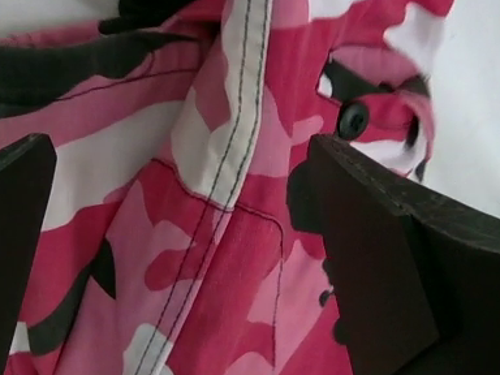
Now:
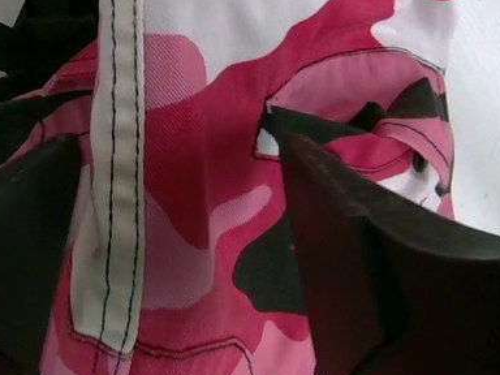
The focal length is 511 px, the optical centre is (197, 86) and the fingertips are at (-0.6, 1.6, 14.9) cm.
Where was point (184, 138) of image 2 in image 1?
[290, 56]
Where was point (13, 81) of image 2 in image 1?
[132, 21]
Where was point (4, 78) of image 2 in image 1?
[123, 19]
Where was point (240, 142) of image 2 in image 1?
[311, 77]
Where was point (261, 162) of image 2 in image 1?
[319, 97]
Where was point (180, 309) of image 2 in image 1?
[273, 177]
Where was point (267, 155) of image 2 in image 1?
[323, 94]
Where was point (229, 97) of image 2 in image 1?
[313, 39]
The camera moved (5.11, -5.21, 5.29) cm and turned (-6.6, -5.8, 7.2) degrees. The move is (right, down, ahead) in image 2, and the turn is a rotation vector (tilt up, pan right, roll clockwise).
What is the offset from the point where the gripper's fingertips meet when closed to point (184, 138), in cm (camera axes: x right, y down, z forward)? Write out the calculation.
In image 1: (290, 56)
Lens distortion: small
With the camera's turn undone = (290, 56) rotated by (6.6, 5.8, -7.2) degrees = (338, -20)
Shift in y = -20 − 138 = -158 px
Pixels from centre = -20 − 86 = -106 px
Depth = (focal length × move down − pixels from centre × move ahead) / shift = (511 × (-5.21) − (-106) × 5.29) / (-158) = (-2662.31 − (-560.74)) / (-158) = -2101.57 / (-158) = 13.3 cm
Right of the camera = (x − centre x) × depth / focal length = (184 − 197) × 13.3 / 511 = -0.3 cm
Down from the camera = (y − centre y) × depth / focal length = (138 − 86) × 13.3 / 511 = 1.4 cm
Offset = (right, down, depth) − fingertips = (-0.3, 1.4, 13.3) − (-0.6, 1.6, 14.9) = (0.3, -0.2, -1.6) cm
Would closing now pinch that exact spot? maybe
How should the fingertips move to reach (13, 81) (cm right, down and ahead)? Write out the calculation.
In image 1: (132, 21)
Lens distortion: small
With the camera's turn undone = (132, 21) rotated by (6.6, 5.8, -7.2) degrees = (172, -33)
Shift in x = 172 − 13 = 159 px
Pixels from centre = 172 − 197 = -25 px
Depth = (focal length × move right − pixels from centre × move ahead) / shift = (511 × 5.11 − (-25) × 5.29) / 159 = (2611.21 − (-132.25)) / 159 = 2743.46 / 159 = 17.3 cm
Right of the camera = (x − centre x) × depth / focal length = (13 − 197) × 17.3 / 511 = -6.2 cm
Down from the camera = (y − centre y) × depth / focal length = (81 − 86) × 17.3 / 511 = -0.2 cm
Offset = (right, down, depth) − fingertips = (-6.2, -0.2, 17.3) − (-0.6, 1.6, 14.9) = (-5.6, -1.8, 2.4) cm
Would closing now pinch that exact spot? no
